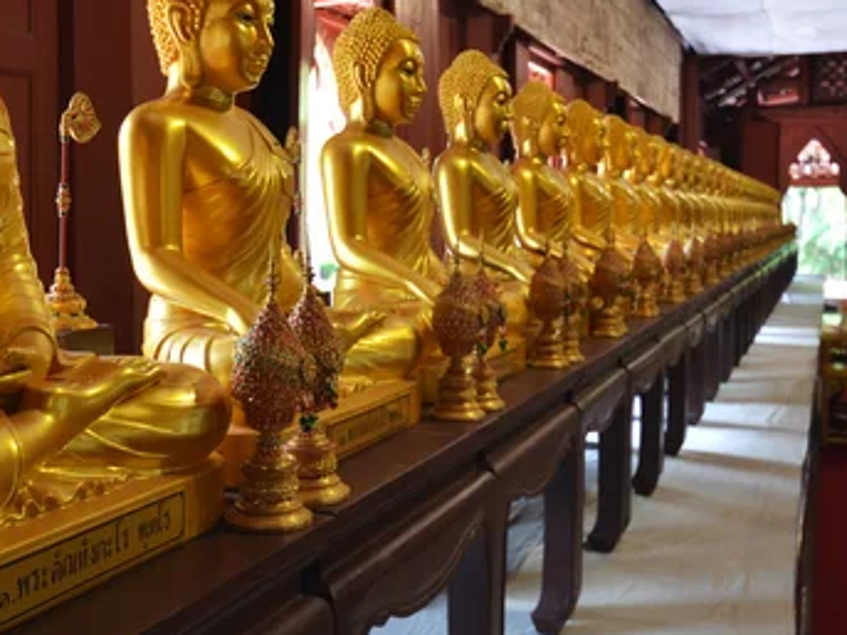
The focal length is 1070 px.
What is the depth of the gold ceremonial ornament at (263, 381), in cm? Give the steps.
Opposite edges: (273, 262), (271, 532)
Physical size ≈ 35.7 cm
Size in the image = √((273 − 271)² + (532 − 262)²) = 270 px
Distance from the camera = focal length × physical size ÷ size in the image = 1070 × 35.7 ÷ 270 = 141.5 cm
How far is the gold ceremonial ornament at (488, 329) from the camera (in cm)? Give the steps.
Opposite edges: (484, 267), (487, 413)
Physical size ≈ 29.9 cm
Size in the image = √((487 − 484)² + (413 − 267)²) = 146 px
Distance from the camera = focal length × physical size ÷ size in the image = 1070 × 29.9 ÷ 146 = 219.1 cm
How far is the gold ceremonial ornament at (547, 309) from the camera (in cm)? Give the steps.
Opposite edges: (550, 250), (549, 369)
Physical size ≈ 30.7 cm
Size in the image = √((550 − 549)² + (369 − 250)²) = 119 px
Distance from the camera = focal length × physical size ÷ size in the image = 1070 × 30.7 ÷ 119 = 276.0 cm
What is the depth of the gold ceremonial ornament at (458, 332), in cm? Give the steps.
Opposite edges: (458, 261), (463, 421)
Physical size ≈ 31.0 cm
Size in the image = √((463 − 458)² + (421 − 261)²) = 160 px
Distance from the camera = focal length × physical size ÷ size in the image = 1070 × 31.0 ÷ 160 = 207.3 cm
